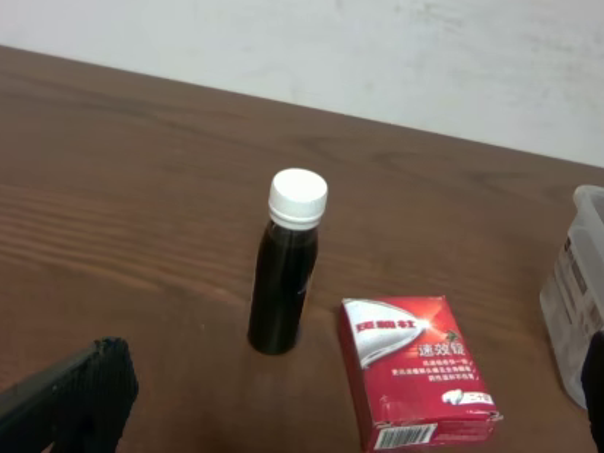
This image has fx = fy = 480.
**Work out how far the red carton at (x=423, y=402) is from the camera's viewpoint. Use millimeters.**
Somewhere near 244mm.

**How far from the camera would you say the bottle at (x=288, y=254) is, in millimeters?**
250mm, roughly.

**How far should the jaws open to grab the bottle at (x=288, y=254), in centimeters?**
The bottle at (x=288, y=254): about 2.9cm.

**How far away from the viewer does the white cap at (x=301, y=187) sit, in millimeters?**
The camera is 238mm from the white cap at (x=301, y=187).

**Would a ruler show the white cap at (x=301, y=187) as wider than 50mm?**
no

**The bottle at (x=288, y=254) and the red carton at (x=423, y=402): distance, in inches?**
It's about 4.1in.

